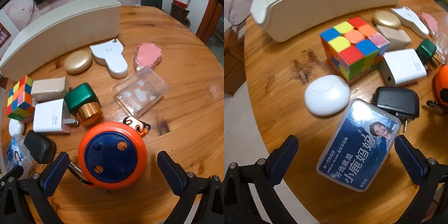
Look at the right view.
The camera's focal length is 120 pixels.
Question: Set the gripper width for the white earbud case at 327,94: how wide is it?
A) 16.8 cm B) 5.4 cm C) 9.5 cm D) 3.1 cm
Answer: B

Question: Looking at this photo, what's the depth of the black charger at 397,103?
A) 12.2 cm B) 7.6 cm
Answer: A

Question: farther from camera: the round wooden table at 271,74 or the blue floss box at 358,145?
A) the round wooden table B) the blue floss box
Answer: A

